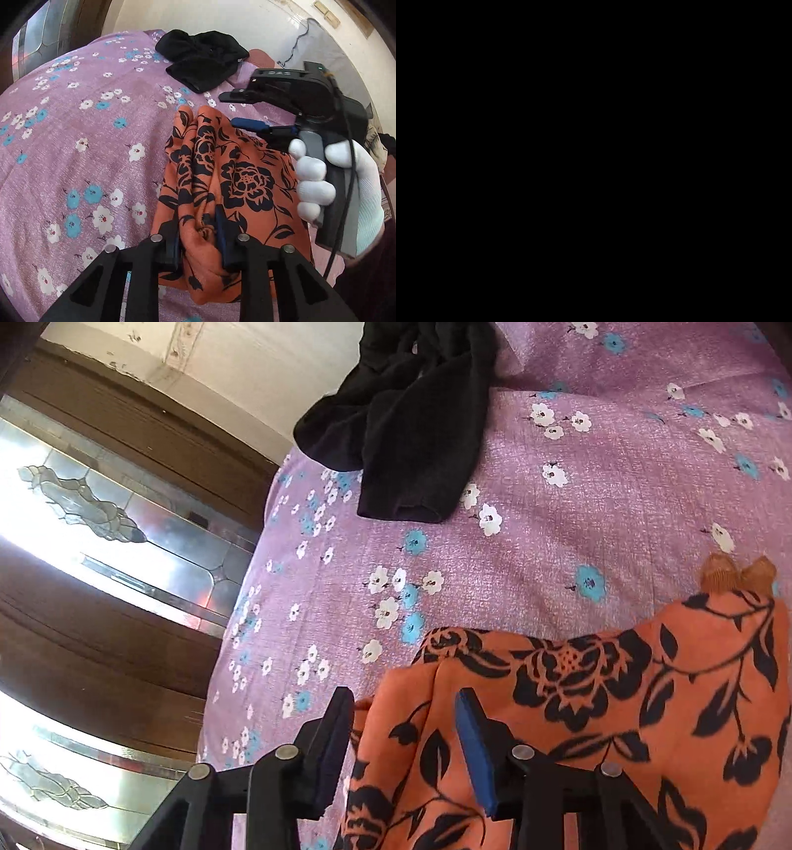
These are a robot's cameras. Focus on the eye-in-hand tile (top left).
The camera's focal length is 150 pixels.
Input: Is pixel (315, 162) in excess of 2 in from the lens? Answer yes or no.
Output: Yes.
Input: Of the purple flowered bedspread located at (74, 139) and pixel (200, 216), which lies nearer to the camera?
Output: pixel (200, 216)
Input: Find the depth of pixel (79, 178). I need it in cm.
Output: 12.6
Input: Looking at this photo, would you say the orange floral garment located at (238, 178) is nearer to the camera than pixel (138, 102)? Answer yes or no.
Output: Yes.
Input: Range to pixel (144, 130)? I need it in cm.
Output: 19.7
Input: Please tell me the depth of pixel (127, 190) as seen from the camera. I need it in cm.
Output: 14.7
